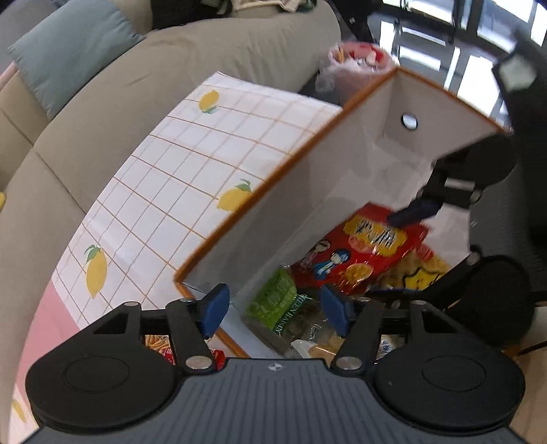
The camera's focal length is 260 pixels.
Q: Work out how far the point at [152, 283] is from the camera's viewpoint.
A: 27.4 cm
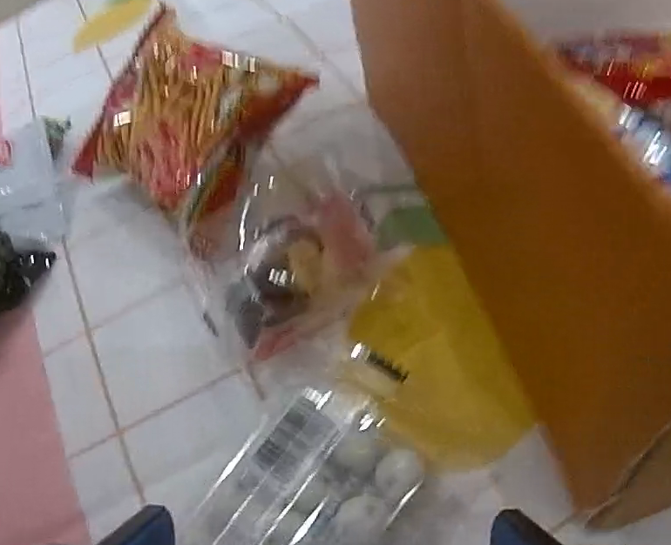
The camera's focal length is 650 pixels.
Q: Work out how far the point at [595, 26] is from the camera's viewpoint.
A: 28.1 cm
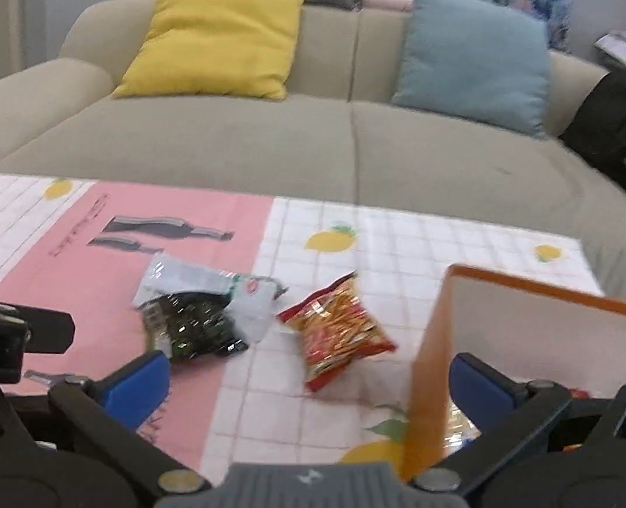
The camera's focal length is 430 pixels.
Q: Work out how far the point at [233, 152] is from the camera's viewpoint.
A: 75.2 cm
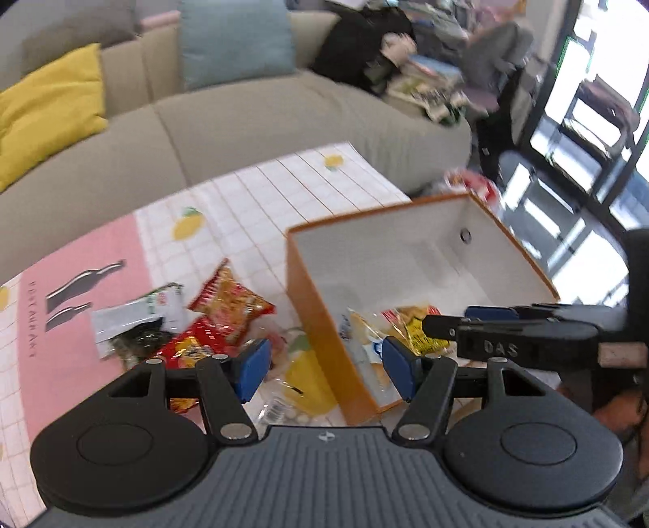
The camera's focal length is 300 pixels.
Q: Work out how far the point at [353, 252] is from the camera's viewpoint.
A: 40.0 cm
